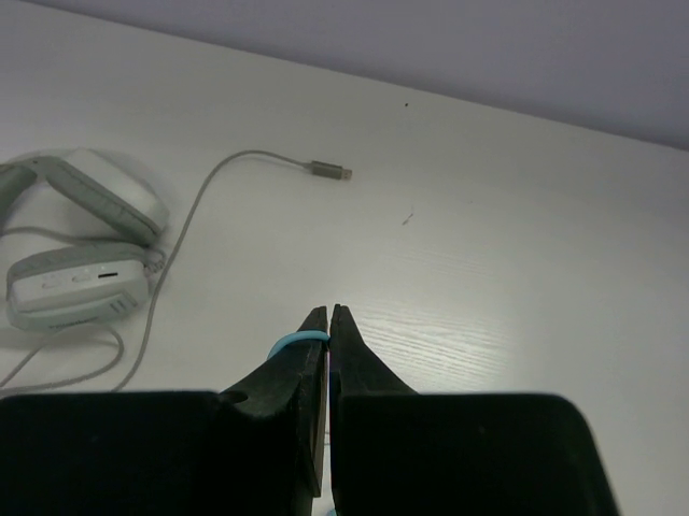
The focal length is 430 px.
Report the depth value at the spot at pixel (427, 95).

542 mm

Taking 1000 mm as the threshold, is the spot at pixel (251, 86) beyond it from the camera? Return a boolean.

False

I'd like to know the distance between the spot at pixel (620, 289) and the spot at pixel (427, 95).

324 mm

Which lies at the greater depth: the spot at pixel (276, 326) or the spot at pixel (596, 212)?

The spot at pixel (596, 212)

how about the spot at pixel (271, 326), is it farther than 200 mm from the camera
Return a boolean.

True

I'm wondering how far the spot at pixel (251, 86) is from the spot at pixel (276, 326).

304 mm

